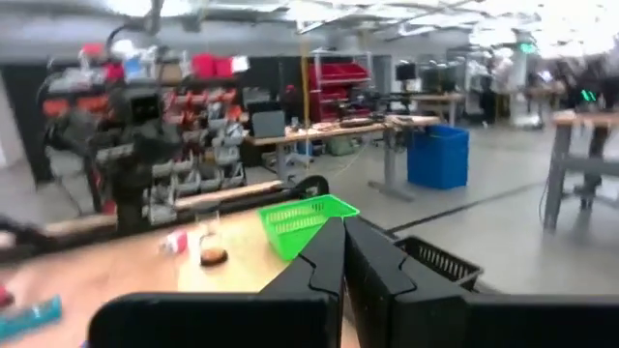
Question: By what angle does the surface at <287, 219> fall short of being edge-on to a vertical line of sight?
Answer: 13 degrees

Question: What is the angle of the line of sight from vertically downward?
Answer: 74 degrees

